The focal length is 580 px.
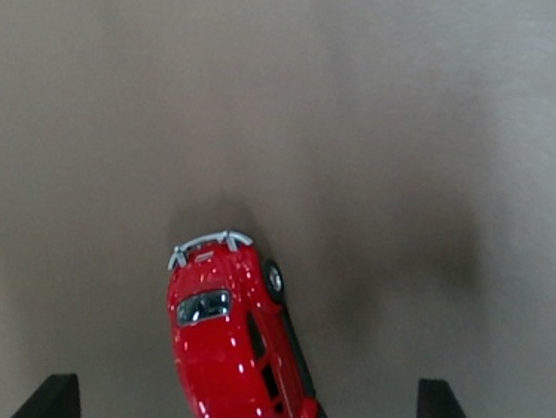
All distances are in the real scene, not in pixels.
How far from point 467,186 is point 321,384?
10.4 centimetres

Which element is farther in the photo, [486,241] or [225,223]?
[225,223]

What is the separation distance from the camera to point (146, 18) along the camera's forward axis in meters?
0.24

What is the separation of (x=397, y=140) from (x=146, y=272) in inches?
4.91

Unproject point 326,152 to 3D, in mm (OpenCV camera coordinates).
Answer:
(19, -23, 228)

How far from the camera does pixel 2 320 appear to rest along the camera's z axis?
0.29 metres

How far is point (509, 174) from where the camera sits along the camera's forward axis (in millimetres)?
211

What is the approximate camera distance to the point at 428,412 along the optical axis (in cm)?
13.5

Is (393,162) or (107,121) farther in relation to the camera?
(107,121)

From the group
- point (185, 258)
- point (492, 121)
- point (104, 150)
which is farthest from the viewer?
point (104, 150)

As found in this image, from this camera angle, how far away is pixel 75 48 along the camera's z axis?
0.25m

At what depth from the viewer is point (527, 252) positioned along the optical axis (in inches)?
8.44

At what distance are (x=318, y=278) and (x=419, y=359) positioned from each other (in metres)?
0.05

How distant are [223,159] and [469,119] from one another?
99 millimetres

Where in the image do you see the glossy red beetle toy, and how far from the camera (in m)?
(246, 363), 0.211 m

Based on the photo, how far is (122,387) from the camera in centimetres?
27.4

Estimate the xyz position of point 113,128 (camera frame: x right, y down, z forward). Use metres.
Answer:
(-0.072, -0.035, 0.251)

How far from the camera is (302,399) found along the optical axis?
0.765ft
